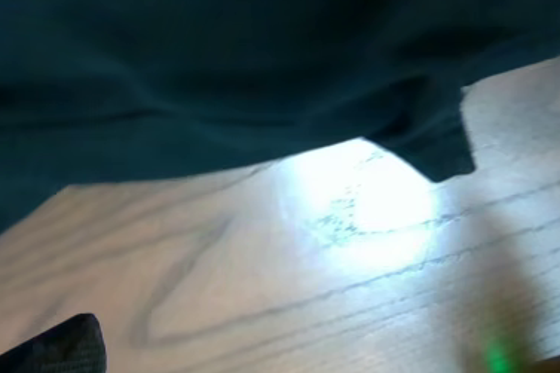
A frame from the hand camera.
Question: what move, relative to the hand itself, reaches the black fabric at (109, 45)
(A) 8.3 centimetres right, 4.2 centimetres up, 10.4 centimetres forward
(B) 8.3 centimetres right, 4.2 centimetres down, 10.4 centimetres forward
(C) 8.3 centimetres left, 4.2 centimetres down, 10.4 centimetres forward
(D) 8.3 centimetres left, 4.2 centimetres up, 10.4 centimetres forward
Answer: D

